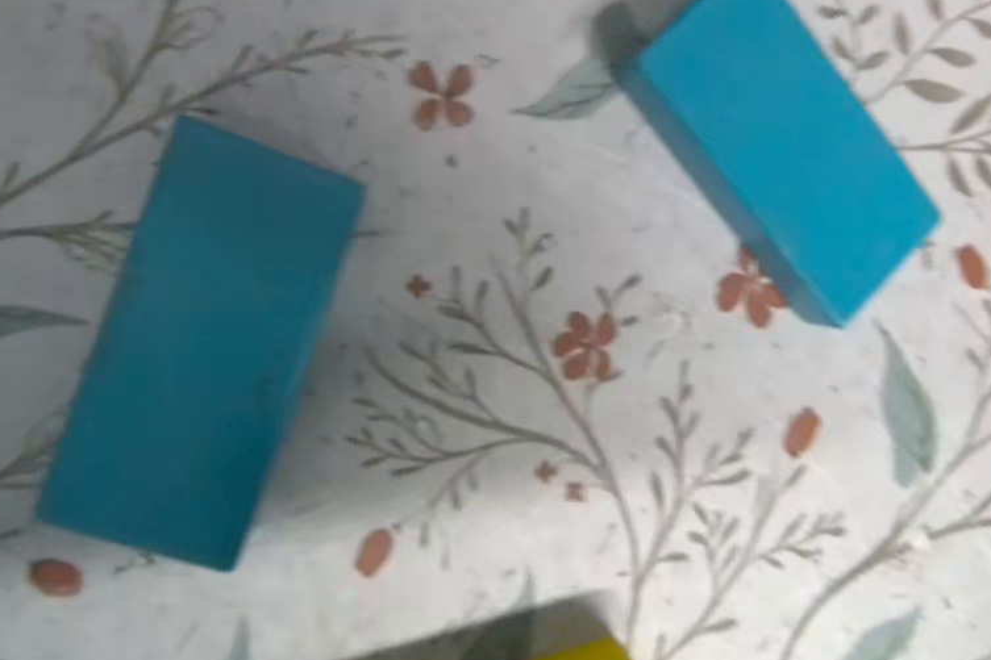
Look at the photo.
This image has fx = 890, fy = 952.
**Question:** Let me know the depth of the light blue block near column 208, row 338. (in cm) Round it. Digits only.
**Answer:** 13

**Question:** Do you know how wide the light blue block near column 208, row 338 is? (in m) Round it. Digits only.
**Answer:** 0.03

